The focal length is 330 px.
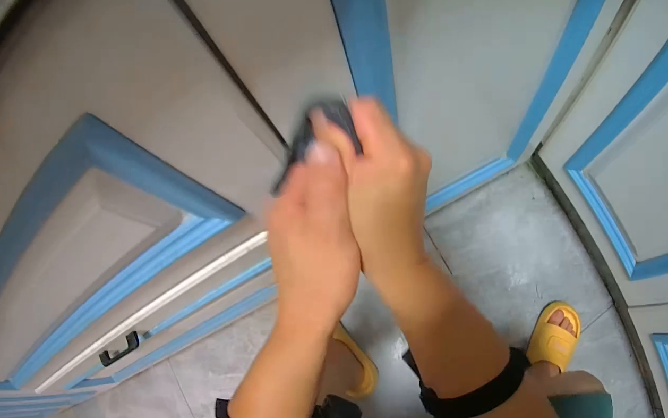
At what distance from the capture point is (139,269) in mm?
262

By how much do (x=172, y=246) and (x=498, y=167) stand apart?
0.518 m

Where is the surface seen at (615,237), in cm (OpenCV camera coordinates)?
(50.0, 4.3, 41.8)

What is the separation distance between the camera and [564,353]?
0.499 metres

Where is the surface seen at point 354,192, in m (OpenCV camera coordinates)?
(0.013, -0.010, 0.197)

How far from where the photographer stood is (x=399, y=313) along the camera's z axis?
0.206 meters

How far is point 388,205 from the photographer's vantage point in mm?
194

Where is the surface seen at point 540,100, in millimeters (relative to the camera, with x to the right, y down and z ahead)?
(267, -150, 350)

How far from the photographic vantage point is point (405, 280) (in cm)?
20.2

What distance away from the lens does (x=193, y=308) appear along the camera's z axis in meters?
0.427

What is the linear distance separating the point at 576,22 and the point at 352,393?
726mm

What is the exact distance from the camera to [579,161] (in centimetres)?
45.9

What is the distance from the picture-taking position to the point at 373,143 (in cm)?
19.1

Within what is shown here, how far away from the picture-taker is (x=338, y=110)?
0.193m
